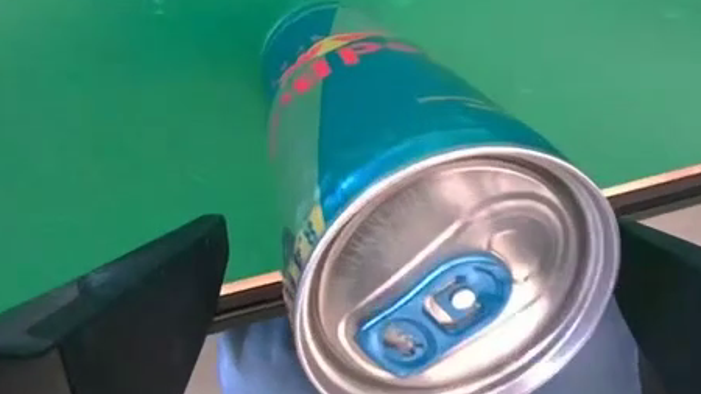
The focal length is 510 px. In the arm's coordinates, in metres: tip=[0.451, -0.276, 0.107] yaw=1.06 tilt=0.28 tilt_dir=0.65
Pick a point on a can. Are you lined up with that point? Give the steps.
Can: at (450, 231)
Spot straight below the gripper: (417, 237)
Gap right in the picture ≈ -0.001 m
Gap up in the picture ≈ 0.016 m
Picture right, in the arm's axes = (cos(yaw), sin(yaw)) = (cos(1.06), sin(1.06)) = (0.489, 0.872)
Picture up, in the arm's axes = (-sin(yaw), cos(yaw)) = (-0.872, 0.489)
Move = gap right × picture right + gap up × picture up = -0.001 × (0.489, 0.872) + 0.016 × (-0.872, 0.489) = (-0.014, 0.007) m
Goal = tip + move = (0.451, -0.276) + (-0.014, 0.007) = (0.437, -0.269) m
Length of the move = √((-0.014)² + 0.007²) = 0.016 m
Lined up (within 0.02 m)? 0.016 < 0.02, so yes
